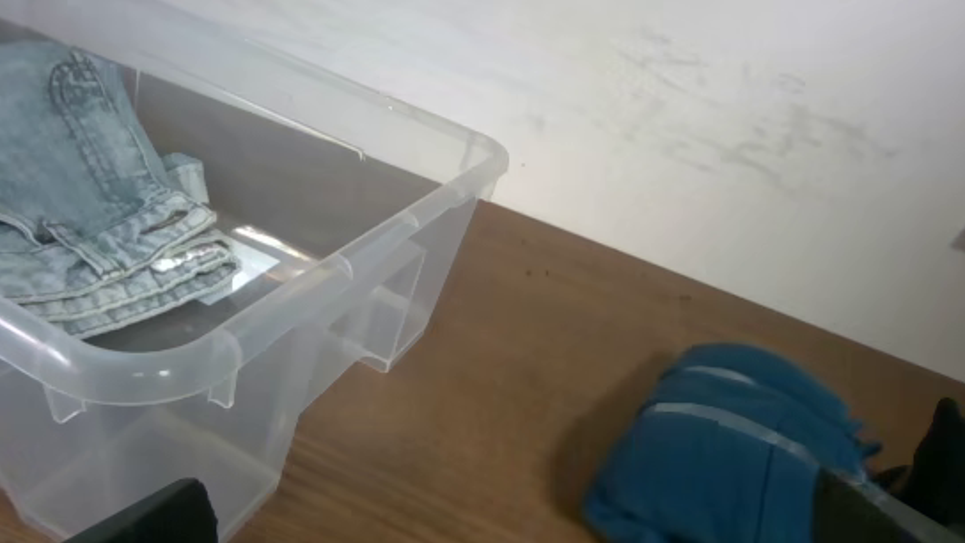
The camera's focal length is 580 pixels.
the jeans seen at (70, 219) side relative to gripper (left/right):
left
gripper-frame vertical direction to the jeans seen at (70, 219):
down
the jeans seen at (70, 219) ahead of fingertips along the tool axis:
24.7 cm
